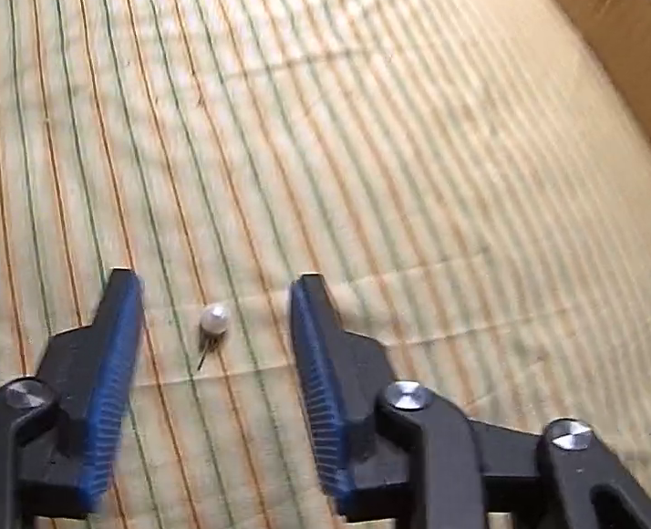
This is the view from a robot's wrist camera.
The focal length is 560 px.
> Report the depth value at the pearl pin. In inches, please.
6.3 in
> How far off is point 400,42 from whoever took this picture? In inches, please.
9.3 in
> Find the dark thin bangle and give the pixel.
can't see any dark thin bangle
> Locate a yellow striped cloth and estimate the distance from the camera (inches).
117,117, 6.9 in
> Does the camera see point 299,310 at a greater distance than point 593,354? (Y/N)
N
